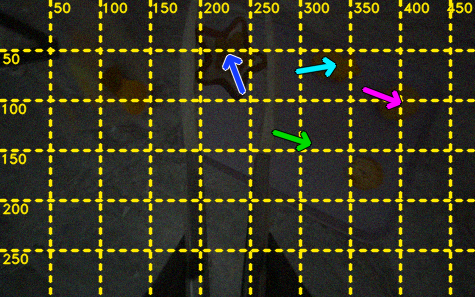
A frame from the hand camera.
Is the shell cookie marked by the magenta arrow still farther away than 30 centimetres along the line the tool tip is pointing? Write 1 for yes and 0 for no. 0
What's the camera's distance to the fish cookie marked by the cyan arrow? 22.6 centimetres
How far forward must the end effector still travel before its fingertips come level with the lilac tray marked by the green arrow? 15.3 centimetres
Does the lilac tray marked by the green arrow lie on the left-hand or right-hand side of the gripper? right
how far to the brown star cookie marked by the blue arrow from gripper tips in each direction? left: 0.4 centimetres, up: 8.8 centimetres, forward: 6.4 centimetres
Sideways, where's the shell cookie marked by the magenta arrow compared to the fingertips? right: 20.9 centimetres
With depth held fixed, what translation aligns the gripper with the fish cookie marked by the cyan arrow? right: 13.8 centimetres, up: 7.9 centimetres
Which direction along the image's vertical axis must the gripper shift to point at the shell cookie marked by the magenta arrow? up
